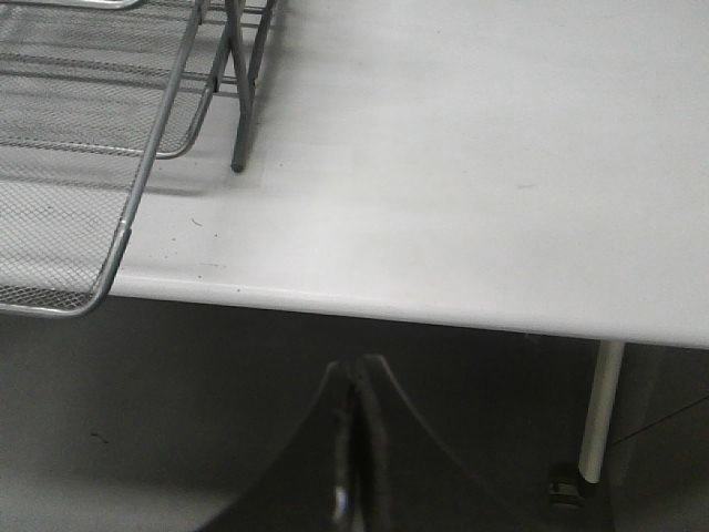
Relative to the camera, the point at (x=184, y=386) is deeper than the point at (x=460, y=317) by 706 mm.
Between the point at (x=129, y=32) and the point at (x=451, y=397), the one closer to the camera is the point at (x=129, y=32).
Going straight from the point at (x=129, y=32) to the point at (x=451, y=397) covers 842 mm.
The depth at the point at (x=245, y=382) is 1106 mm.
The Euclidean distance from the point at (x=71, y=388) to the point at (x=245, y=382) measures 352 mm.
A string stretched from the point at (x=184, y=386) to the point at (x=460, y=317) would measure 849 mm.
The distance between the lens and the point at (x=350, y=175) is 465 mm.
The point at (x=71, y=388) appears at a camera distance of 1113 mm.
